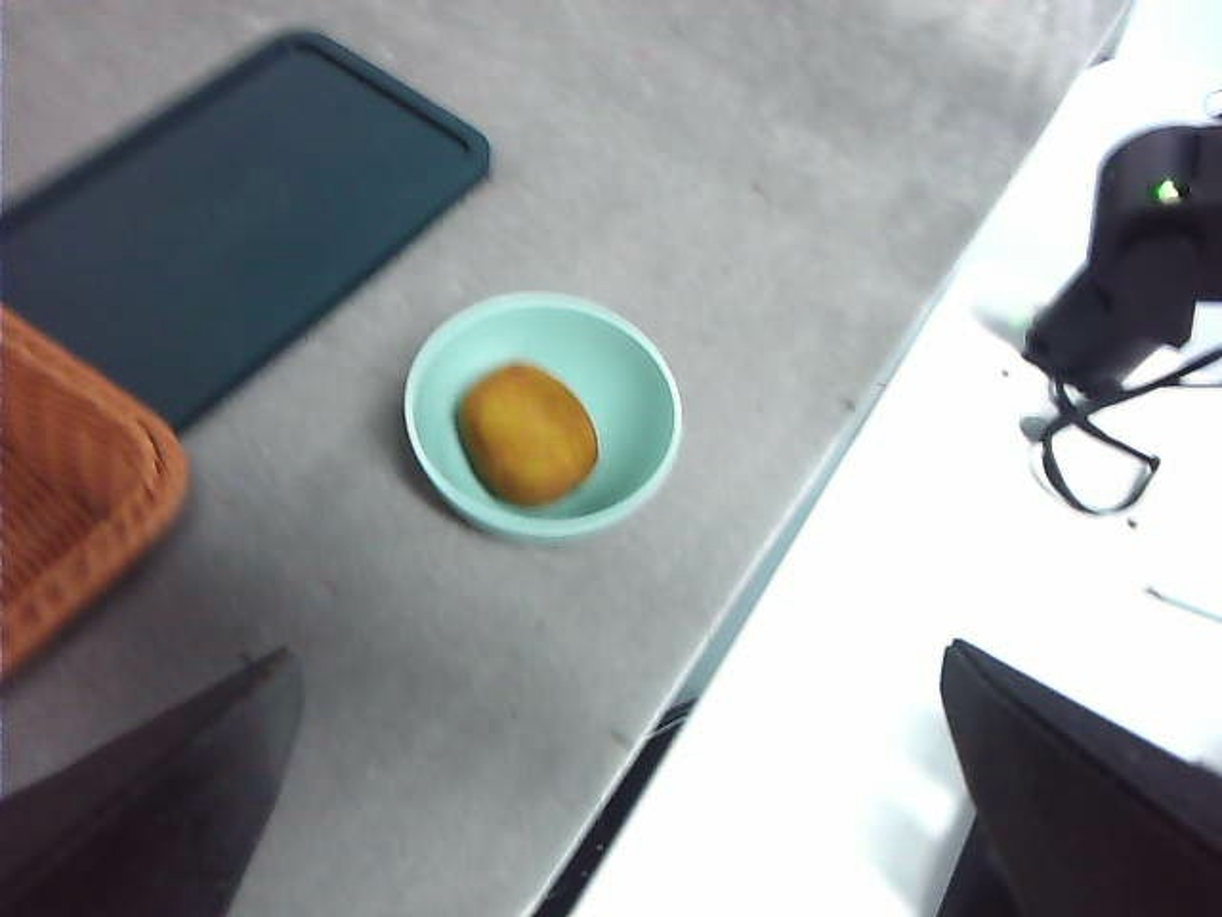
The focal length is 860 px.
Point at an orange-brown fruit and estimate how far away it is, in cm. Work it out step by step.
Position in the image: (529, 432)
Edges: (494, 369), (558, 497)
Size in pixels = √((558 − 494)² + (497 − 369)²) = 143 px
Physical size ≈ 6.9 cm
Depth = focal length × physical size ÷ size in pixels = 860 × 6.9 ÷ 143 = 41.5 cm
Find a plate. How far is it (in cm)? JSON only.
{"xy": [230, 209], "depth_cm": 46.8}
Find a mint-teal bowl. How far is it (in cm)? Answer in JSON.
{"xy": [644, 373], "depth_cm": 41.7}
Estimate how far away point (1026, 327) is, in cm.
52.2
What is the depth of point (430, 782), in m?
0.35
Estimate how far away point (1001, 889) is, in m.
0.34
